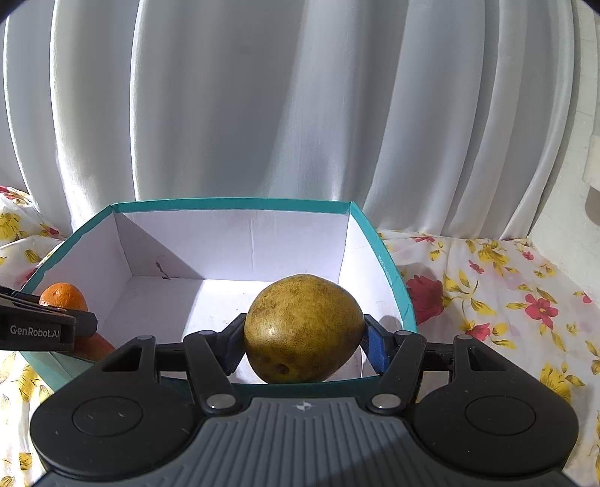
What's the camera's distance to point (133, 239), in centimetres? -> approx. 29.2 cm
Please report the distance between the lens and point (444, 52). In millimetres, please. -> approx. 261 mm
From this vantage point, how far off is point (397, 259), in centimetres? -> approx. 38.0 cm
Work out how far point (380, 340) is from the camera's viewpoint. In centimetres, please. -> approx. 10.0 cm
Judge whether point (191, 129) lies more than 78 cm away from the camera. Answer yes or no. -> no
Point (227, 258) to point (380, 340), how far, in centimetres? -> approx. 24.4 cm
